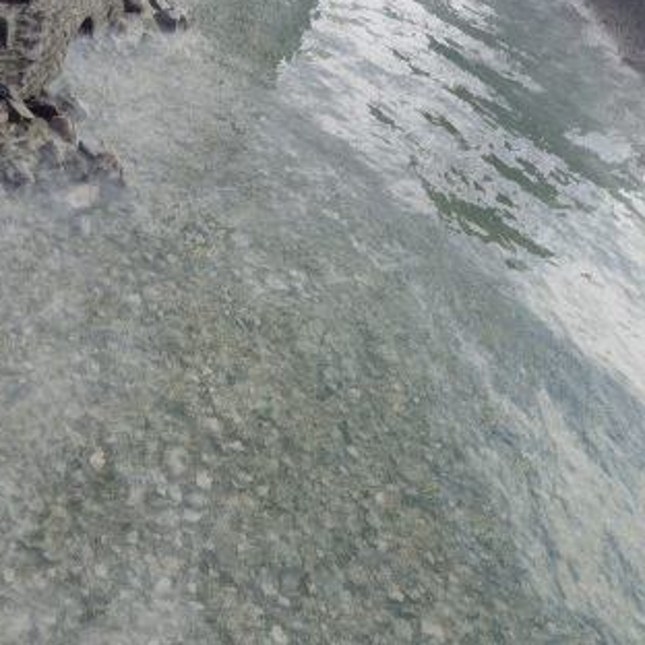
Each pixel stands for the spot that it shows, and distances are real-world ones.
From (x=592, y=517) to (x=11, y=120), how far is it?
1139 centimetres

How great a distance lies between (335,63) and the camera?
69.0 feet

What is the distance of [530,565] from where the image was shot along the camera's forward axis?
9.68 m

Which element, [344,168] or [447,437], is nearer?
[447,437]

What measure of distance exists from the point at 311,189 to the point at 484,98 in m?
11.9

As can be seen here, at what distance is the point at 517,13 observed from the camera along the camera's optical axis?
114ft

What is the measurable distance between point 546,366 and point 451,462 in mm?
4155

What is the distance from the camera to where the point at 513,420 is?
11.9 meters

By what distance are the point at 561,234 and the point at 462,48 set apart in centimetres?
1276

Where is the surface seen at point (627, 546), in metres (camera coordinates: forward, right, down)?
(10.84, 4.53, 3.47)

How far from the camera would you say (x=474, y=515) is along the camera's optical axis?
9892mm

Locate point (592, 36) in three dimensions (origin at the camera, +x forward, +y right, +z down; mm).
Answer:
(34645, 12389, -13474)

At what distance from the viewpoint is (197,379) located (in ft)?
30.4

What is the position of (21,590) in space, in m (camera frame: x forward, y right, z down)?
(6.13, -3.02, 2.70)

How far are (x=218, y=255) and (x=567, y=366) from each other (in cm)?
725

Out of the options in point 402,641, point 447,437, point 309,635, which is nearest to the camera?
point 309,635

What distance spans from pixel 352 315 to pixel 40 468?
254 inches

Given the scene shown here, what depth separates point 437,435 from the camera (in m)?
10.8

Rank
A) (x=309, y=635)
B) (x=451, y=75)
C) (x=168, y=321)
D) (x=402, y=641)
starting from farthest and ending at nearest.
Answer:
(x=451, y=75), (x=168, y=321), (x=402, y=641), (x=309, y=635)

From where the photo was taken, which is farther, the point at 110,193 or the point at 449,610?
the point at 110,193

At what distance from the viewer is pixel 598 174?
22904mm

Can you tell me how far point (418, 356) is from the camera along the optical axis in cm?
1208

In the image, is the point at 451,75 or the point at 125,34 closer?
the point at 125,34
